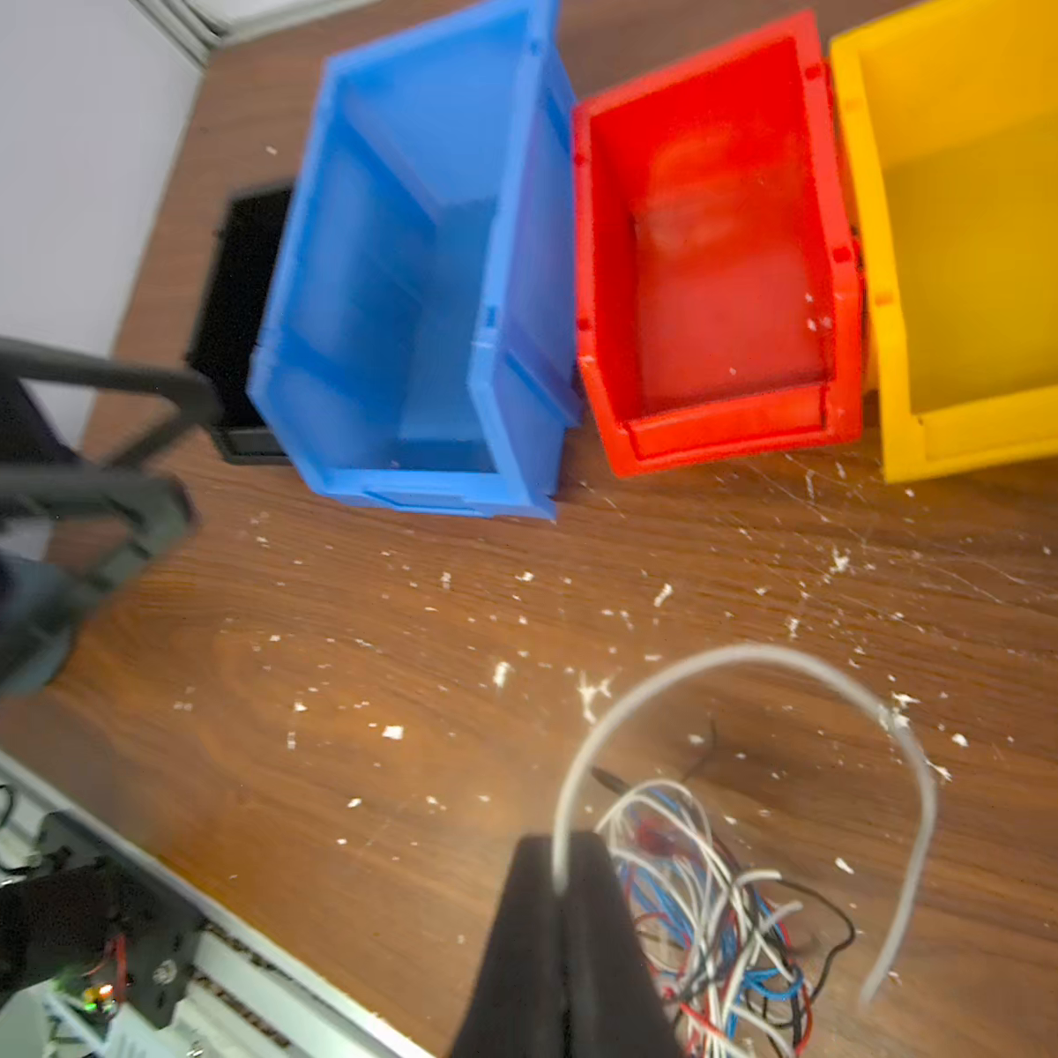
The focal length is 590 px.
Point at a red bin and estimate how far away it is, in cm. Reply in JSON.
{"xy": [721, 361], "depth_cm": 34.3}
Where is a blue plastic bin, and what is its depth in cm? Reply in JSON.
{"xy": [415, 354], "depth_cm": 43.9}
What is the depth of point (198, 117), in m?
0.651
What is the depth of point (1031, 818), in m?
0.245
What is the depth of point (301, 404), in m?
0.364
